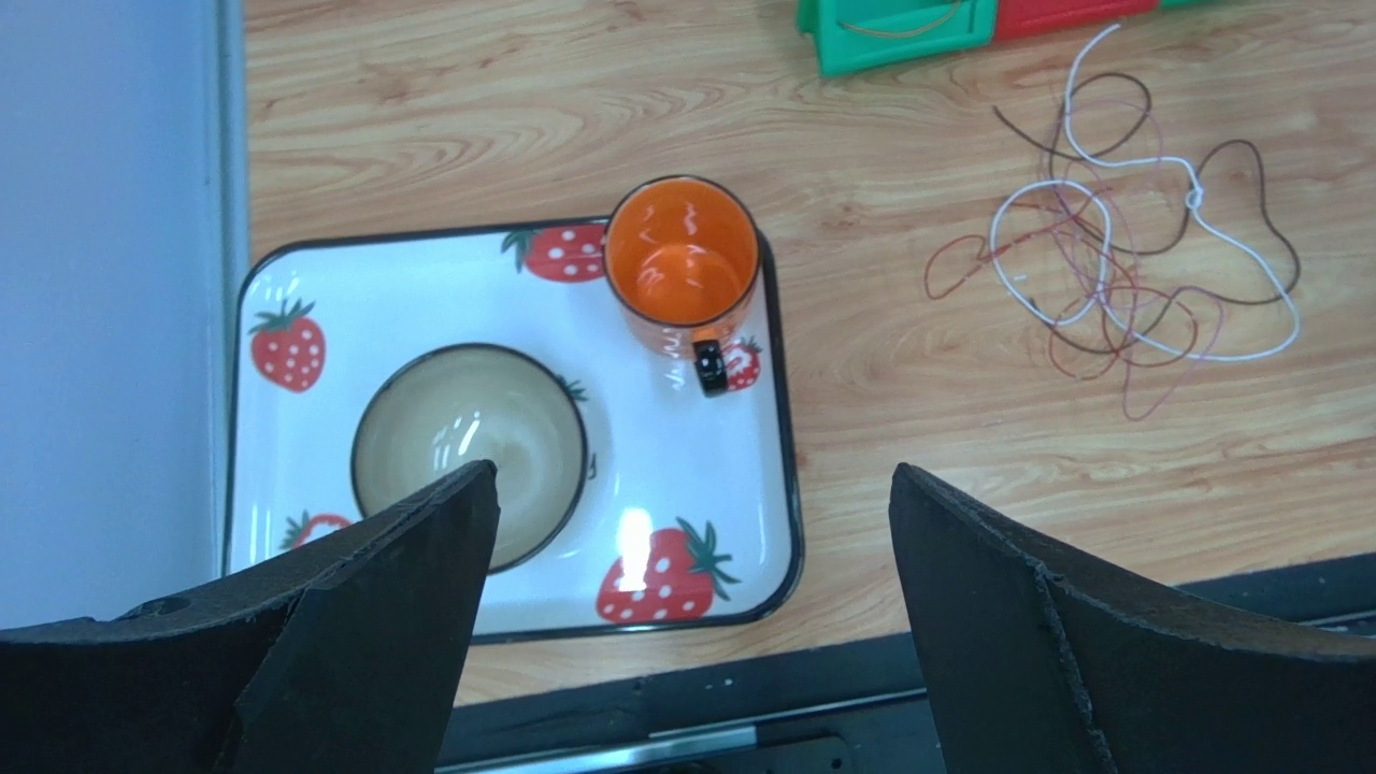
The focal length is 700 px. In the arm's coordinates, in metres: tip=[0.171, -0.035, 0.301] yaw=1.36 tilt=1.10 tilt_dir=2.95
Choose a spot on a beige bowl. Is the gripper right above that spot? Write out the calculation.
Beige bowl: pixel (475, 404)
Going straight down, the gripper lands at: (710, 528)
Gap right in the image: about -0.139 m
Gap up in the image: about 0.068 m
Image right, in the arm's axes = (cos(yaw), sin(yaw)) = (cos(1.36), sin(1.36)) = (0.209, 0.978)
Image up, in the arm's axes = (-sin(yaw), cos(yaw)) = (-0.978, 0.209)
Move = gap right * image right + gap up * image up = -0.139 * (0.209, 0.978) + 0.068 * (-0.978, 0.209) = (-0.096, -0.122) m
New position = tip + move = (0.171, -0.035) + (-0.096, -0.122) = (0.075, -0.157) m
Length of the move = sqrt((-0.096)^2 + (-0.122)^2) = 0.155 m
Lined up (within 0.02 m)? 0.155 >= 0.02, so no
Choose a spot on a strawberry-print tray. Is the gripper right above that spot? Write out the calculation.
Strawberry-print tray: pixel (350, 302)
Going straight down, the gripper lands at: (710, 528)
Gap right in the image: about -0.245 m
Gap up in the image: about 0.145 m
Image right, in the arm's axes = (cos(yaw), sin(yaw)) = (cos(1.36), sin(1.36)) = (0.209, 0.978)
Image up, in the arm's axes = (-sin(yaw), cos(yaw)) = (-0.978, 0.209)
Move = gap right * image right + gap up * image up = -0.245 * (0.209, 0.978) + 0.145 * (-0.978, 0.209) = (-0.193, -0.209) m
New position = tip + move = (0.171, -0.035) + (-0.193, -0.209) = (-0.022, -0.244) m
Length of the move = sqrt((-0.193)^2 + (-0.209)^2) = 0.284 m
Lined up (within 0.02 m)? 0.284 >= 0.02, so no
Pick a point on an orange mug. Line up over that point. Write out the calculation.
Orange mug: pixel (681, 254)
Going straight down, the gripper lands at: (710, 528)
Gap right in the image: about -0.022 m
Gap up in the image: about 0.177 m
Image right, in the arm's axes = (cos(yaw), sin(yaw)) = (cos(1.36), sin(1.36)) = (0.209, 0.978)
Image up, in the arm's axes = (-sin(yaw), cos(yaw)) = (-0.978, 0.209)
Move = gap right * image right + gap up * image up = -0.022 * (0.209, 0.978) + 0.177 * (-0.978, 0.209) = (-0.178, 0.015) m
New position = tip + move = (0.171, -0.035) + (-0.178, 0.015) = (-0.007, -0.020) m
Length of the move = sqrt((-0.178)^2 + 0.015^2) = 0.179 m
Already lined up (within 0.02 m)? 0.179 >= 0.02, so no
